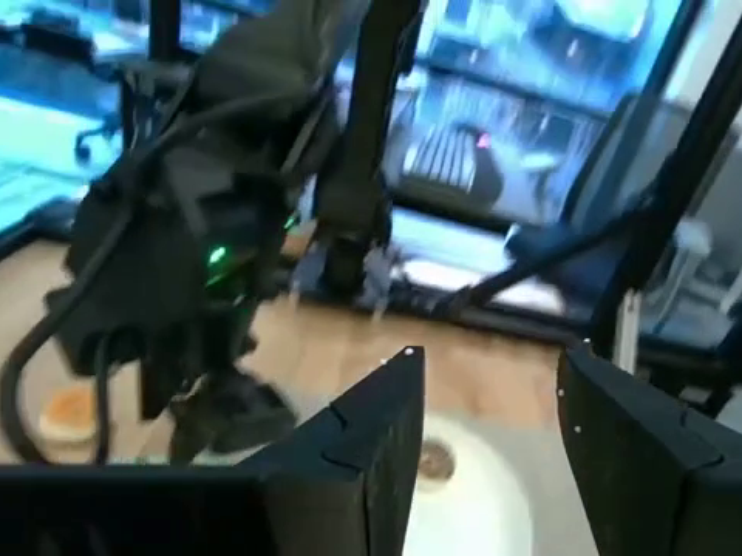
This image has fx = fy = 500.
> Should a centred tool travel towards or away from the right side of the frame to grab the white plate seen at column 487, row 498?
towards
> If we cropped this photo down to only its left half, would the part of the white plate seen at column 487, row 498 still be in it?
no
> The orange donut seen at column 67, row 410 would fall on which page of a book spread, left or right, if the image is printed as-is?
left
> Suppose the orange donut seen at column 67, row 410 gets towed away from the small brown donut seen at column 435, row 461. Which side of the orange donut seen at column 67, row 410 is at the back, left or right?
right
